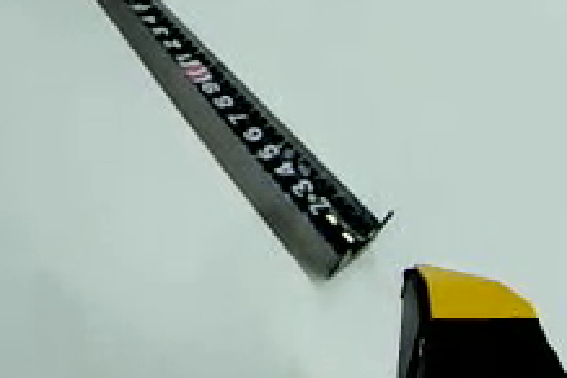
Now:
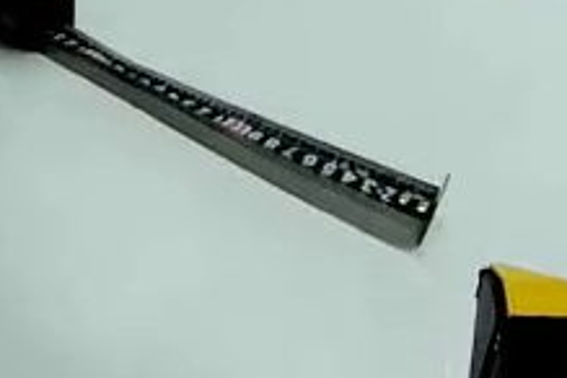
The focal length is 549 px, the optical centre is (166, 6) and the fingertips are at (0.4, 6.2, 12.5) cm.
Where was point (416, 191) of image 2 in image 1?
[349, 214]
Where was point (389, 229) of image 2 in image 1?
[305, 245]
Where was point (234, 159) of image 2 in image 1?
[183, 106]
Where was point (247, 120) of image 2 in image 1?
[211, 67]
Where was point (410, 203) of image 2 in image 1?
[337, 226]
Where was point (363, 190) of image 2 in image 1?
[294, 191]
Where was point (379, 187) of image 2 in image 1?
[313, 194]
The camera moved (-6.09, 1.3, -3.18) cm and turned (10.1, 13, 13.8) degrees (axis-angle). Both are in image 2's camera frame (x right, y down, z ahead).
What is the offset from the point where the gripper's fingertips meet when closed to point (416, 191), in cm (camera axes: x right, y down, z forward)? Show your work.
In image 1: (349, 214)
Lens distortion: too large to triangulate
Depth ~ 20.8 cm
Right of the camera ~ 10.6 cm
Down from the camera ~ 7.9 cm
From the fingertips = (right, down, depth) - fingertips = (10.6, 7.9, 20.8) - (0.4, 6.2, 12.5) = (10.2, 1.7, 8.3) cm
If I closed now, would that point be between the fingertips? no
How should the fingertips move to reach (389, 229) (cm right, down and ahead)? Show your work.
In image 1: (305, 245)
Lens distortion: too large to triangulate
Depth ~ 20.6 cm
Right of the camera ~ 9.5 cm
Down from the camera ~ 9.4 cm
From the fingertips = (right, down, depth) - fingertips = (9.5, 9.4, 20.6) - (0.4, 6.2, 12.5) = (9.1, 3.2, 8.1) cm
If I closed now, would that point be between the fingertips? no
